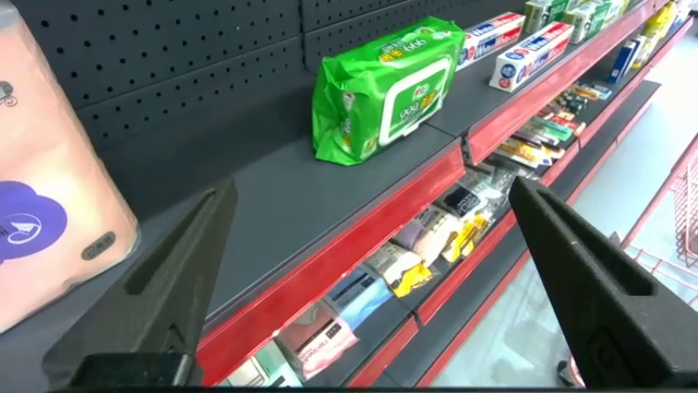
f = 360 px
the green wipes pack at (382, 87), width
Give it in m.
about 0.108 m
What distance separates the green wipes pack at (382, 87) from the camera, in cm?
about 34.7 cm
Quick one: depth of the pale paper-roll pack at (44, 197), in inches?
about 9.6 in
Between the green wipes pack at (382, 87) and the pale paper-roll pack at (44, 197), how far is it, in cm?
about 28.4 cm
